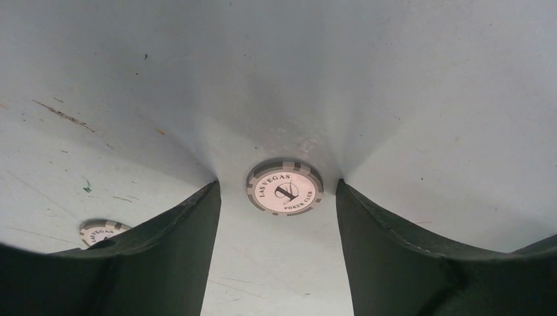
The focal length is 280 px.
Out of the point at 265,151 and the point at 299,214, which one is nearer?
the point at 265,151

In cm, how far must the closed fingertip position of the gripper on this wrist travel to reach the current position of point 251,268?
9.2

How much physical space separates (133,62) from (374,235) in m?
0.11

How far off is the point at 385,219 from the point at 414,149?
0.166 feet

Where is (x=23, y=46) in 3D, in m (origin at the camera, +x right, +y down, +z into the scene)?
(-0.094, -0.041, 0.102)

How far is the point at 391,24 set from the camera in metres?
0.10

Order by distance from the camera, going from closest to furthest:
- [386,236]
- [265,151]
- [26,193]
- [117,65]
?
[386,236] < [117,65] < [265,151] < [26,193]

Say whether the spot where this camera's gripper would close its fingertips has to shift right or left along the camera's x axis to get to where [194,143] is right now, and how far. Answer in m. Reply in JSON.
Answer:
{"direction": "left", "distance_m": 0.039}

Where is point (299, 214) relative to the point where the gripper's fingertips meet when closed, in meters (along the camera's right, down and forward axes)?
(0.013, 0.016, 0.016)

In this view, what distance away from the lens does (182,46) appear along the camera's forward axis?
0.10 m

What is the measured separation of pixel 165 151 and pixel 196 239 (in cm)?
5.0

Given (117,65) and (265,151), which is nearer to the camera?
(117,65)

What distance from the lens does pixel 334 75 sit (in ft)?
0.35

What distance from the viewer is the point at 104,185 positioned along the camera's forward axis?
152mm

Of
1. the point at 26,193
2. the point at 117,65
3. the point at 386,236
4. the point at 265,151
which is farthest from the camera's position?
the point at 26,193

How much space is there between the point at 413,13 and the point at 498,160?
8.9 cm

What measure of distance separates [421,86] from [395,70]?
14 mm

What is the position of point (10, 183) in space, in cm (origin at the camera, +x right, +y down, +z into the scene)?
(-14.7, 1.4, 15.2)

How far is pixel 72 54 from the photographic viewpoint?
104 millimetres

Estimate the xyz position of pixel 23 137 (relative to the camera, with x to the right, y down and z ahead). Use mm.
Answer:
(-120, -10, 131)

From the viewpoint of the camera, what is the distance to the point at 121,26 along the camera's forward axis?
0.10 meters

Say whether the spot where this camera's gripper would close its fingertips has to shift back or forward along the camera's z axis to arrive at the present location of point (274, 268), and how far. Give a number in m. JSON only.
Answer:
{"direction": "forward", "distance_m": 0.059}

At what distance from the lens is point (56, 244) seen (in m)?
0.19

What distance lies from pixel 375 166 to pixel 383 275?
6.4 cm

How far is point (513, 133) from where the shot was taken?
124mm

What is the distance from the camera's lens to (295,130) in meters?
0.12

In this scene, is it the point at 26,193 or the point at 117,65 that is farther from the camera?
the point at 26,193
